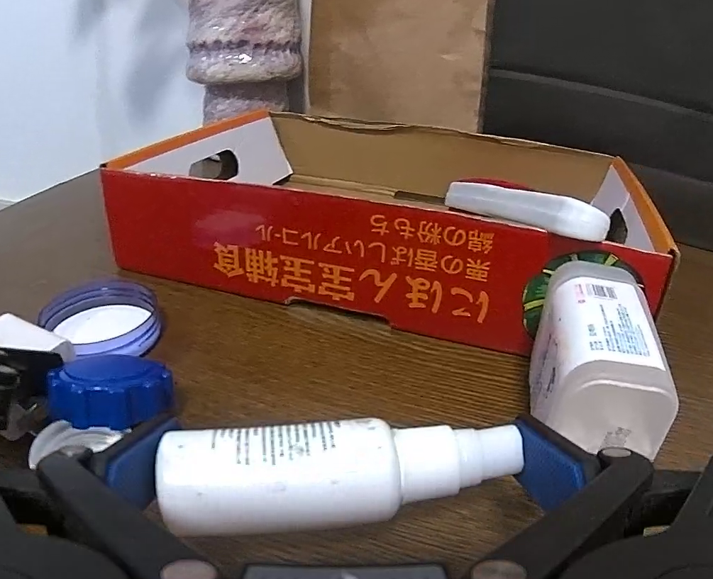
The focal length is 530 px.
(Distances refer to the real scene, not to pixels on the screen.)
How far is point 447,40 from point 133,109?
1.644 feet

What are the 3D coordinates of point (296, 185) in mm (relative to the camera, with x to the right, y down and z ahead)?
(-56, -99, 493)

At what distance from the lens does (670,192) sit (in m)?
0.41

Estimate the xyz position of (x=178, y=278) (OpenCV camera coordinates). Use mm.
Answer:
(-109, -7, 311)

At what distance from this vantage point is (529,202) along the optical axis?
0.806 ft

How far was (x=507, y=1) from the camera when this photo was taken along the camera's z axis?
1.329 feet

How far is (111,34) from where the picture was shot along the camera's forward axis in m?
0.68

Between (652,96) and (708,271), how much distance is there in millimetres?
159

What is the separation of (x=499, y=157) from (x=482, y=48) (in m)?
0.13

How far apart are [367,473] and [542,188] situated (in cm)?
37.5

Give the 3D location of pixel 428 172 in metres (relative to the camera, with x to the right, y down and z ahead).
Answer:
(0.064, -0.104, 0.457)

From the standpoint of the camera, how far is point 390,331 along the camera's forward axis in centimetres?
27.5

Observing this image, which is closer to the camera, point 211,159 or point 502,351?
point 502,351

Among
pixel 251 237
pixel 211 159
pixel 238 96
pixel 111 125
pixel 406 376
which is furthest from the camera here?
pixel 111 125

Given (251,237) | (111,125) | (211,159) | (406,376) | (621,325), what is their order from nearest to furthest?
(621,325)
(406,376)
(251,237)
(211,159)
(111,125)

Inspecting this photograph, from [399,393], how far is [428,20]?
402mm

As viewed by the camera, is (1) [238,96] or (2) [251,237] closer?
(2) [251,237]

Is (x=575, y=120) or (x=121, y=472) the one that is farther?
(x=575, y=120)

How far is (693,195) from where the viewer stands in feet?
1.33

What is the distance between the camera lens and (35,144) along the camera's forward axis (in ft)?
2.74

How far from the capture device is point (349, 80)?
53.5 cm

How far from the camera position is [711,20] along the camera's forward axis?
0.34 metres

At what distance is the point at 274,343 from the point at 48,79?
2.666 feet
